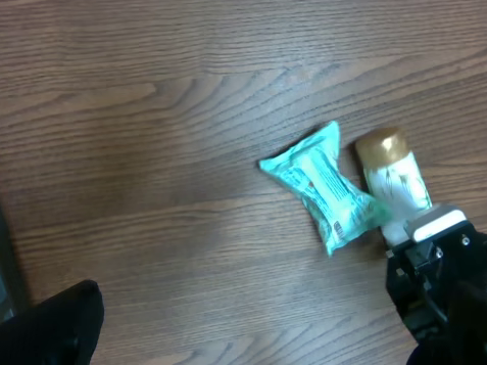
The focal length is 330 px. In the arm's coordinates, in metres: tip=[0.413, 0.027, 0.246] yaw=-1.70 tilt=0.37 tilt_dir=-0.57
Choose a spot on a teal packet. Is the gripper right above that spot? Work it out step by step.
Teal packet: pixel (345, 210)
Going straight down, the gripper lands at: (229, 184)
Offset right in the image ~ 0.113 m
Offset up in the image ~ -0.022 m
Image right, in the arm's axes = (cos(yaw), sin(yaw)) = (cos(-1.70), sin(-1.70)) = (-0.129, -0.992)
Image up, in the arm's axes = (-sin(yaw), cos(yaw)) = (0.992, -0.129)
Move = offset right * image right + offset up * image up = 0.113 * (-0.129, -0.992) + (-0.022) * (0.992, -0.129) = (-0.036, -0.109) m
Goal = tip + move = (0.413, 0.027) + (-0.036, -0.109) = (0.377, -0.082) m
Distance to move = sqrt((-0.036)**2 + (-0.109)**2) = 0.115 m
Lined up (within 0.02 m)? 0.115 >= 0.02, so no
